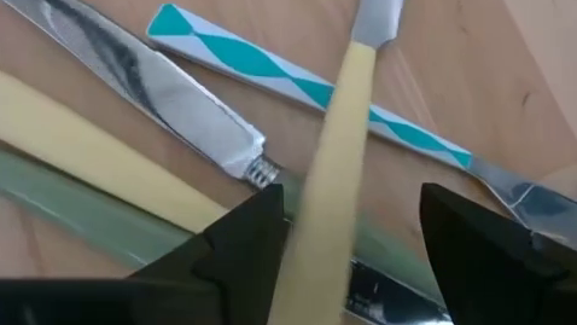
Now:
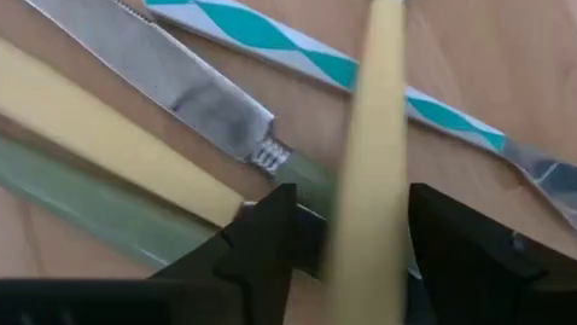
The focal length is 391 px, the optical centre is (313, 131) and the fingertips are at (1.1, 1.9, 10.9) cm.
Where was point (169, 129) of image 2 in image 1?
[169, 149]
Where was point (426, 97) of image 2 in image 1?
[403, 121]
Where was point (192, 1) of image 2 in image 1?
[192, 33]
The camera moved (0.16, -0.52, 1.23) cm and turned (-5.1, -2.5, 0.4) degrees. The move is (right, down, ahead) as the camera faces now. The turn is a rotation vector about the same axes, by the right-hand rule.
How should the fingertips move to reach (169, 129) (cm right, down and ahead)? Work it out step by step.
In image 1: (169, 149)
Lens distortion: small
Corrected for the turn = (169, 149) rotated by (5.1, 2.5, -0.4) degrees = (188, 115)
Parallax in x = 188 - 169 = 19 px
Pixels from centre = 188 - 313 = -125 px
Depth = (focal length * move right - pixels from centre * move ahead) / parallax = (391 * 0.16 - (-125) * 1.23) / 19 = (62.56 - (-153.75)) / 19 = 216.31 / 19 = 11.4 cm
Right of the camera = (x - centre x) * depth / focal length = (169 - 313) * 11.4 / 391 = -4.2 cm
Down from the camera = (y - centre y) * depth / focal length = (129 - 131) * 11.4 / 391 = -0.1 cm
From the fingertips = (right, down, depth) - fingertips = (-4.2, -0.1, 11.4) - (1.1, 1.9, 10.9) = (-5.3, -2.0, 0.5) cm
Is that point where the fingertips would close? no
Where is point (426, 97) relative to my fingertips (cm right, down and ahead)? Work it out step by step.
In image 1: (403, 121)
Lens distortion: small
Corrected for the turn = (403, 121) rotated by (5.1, 2.5, -0.4) degrees = (422, 85)
Parallax in y = 85 - 97 = -12 px
Pixels from centre = 85 - 131 = -46 px
Depth = (focal length * move down - pixels from centre * move ahead) / parallax = (391 * (-0.52) - (-46) * 1.23) / (-12) = (-203.32 - (-56.58)) / (-12) = -146.74 / (-12) = 12.2 cm
Right of the camera = (x - centre x) * depth / focal length = (426 - 313) * 12.2 / 391 = 3.5 cm
Down from the camera = (y - centre y) * depth / focal length = (97 - 131) * 12.2 / 391 = -1.1 cm
From the fingertips = (right, down, depth) - fingertips = (3.5, -1.1, 12.2) - (1.1, 1.9, 10.9) = (2.4, -3.0, 1.3) cm
Is that point where the fingertips would close? no
